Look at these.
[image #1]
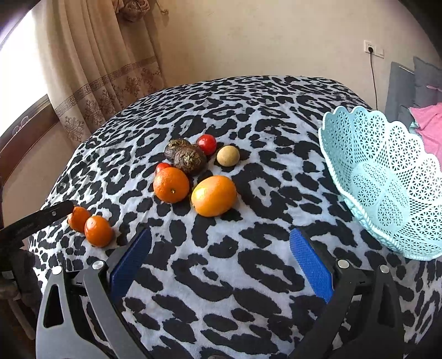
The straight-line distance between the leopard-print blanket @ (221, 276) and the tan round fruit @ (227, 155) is 5.2 inches.
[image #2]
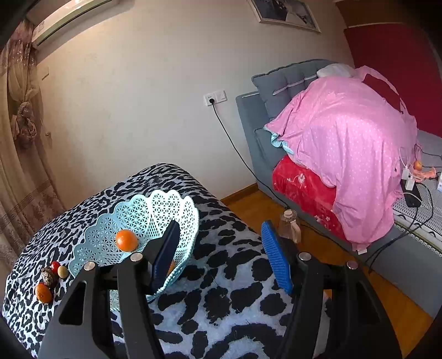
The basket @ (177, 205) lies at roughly 10.3 inches from the camera.
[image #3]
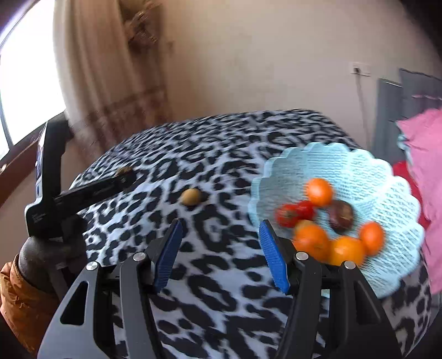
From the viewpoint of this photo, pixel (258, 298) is 5.2 inches away.
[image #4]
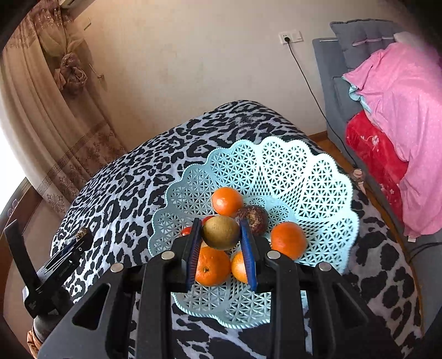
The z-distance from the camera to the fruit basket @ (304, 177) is 7.4 inches.
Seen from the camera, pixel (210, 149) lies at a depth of 13.7 inches.
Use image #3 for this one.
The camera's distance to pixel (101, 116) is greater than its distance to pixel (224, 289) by 20.7 inches.
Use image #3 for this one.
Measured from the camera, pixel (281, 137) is 13.9 inches away.
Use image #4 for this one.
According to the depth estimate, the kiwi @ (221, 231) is 4.3 inches from the camera.
